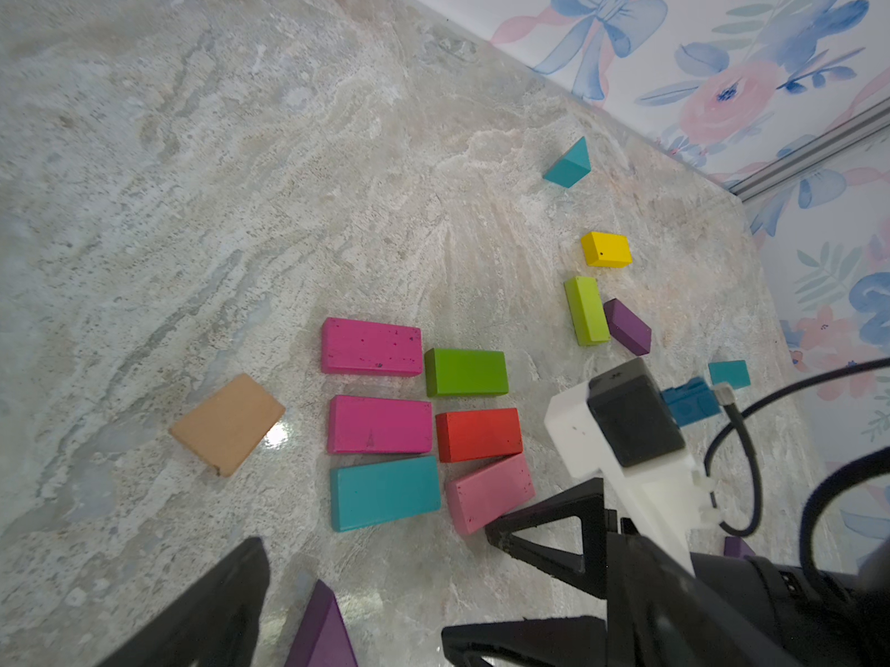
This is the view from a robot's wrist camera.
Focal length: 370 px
What direction, left or right, puts the gripper in line with the teal brick at <380, 492>?
[a] right
[b] left
b

Give the along-axis distance from the fingertip plane to the tan block.
[a] 306 mm
[b] 68 mm
[c] 112 mm
[d] 185 mm
b

Tell me the gap between the fingertips and the green brick at <462, 371>.
[a] 63 mm
[b] 161 mm
[c] 101 mm
[d] 40 mm
b

How far in the gripper's pointing direction does the teal brick at <380, 492> lie beyond the fingertips?
[a] 164 mm
[b] 86 mm
b

What left-right shift would put the TCP in line with the tan block?
[a] right: 98 mm
[b] left: 98 mm
b

